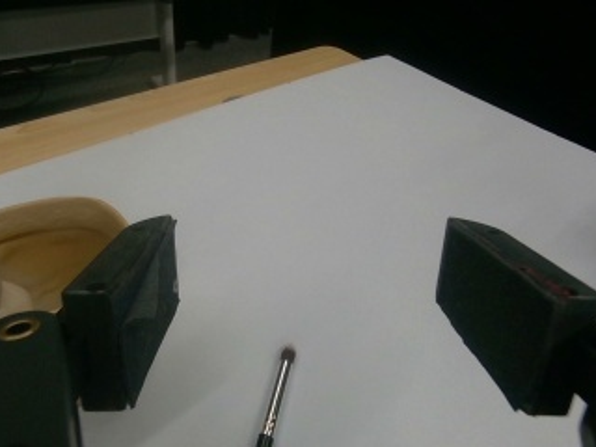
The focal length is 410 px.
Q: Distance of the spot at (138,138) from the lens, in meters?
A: 0.350 meters
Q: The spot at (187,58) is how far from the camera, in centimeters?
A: 210.7 centimeters
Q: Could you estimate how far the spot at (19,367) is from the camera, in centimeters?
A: 5.5 centimeters
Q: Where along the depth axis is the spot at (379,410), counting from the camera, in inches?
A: 8.4 inches
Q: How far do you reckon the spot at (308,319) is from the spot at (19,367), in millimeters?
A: 201 millimeters
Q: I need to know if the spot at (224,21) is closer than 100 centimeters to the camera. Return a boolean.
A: false
